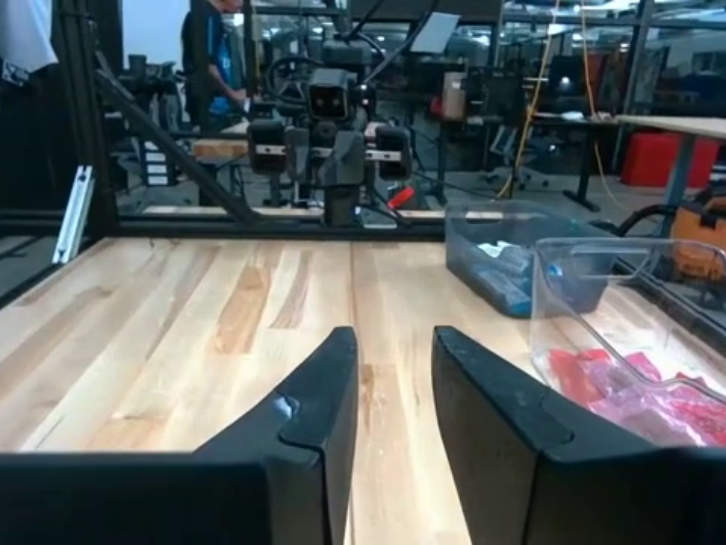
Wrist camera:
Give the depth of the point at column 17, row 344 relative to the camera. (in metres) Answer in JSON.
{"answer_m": 0.445}
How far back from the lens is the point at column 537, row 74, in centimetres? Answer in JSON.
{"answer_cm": 412.8}
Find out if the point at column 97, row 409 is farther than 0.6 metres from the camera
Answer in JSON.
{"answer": false}
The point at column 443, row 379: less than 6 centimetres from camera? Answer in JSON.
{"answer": false}
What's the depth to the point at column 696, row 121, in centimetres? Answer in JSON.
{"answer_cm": 312.5}
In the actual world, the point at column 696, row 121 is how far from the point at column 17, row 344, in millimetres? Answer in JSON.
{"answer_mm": 3768}
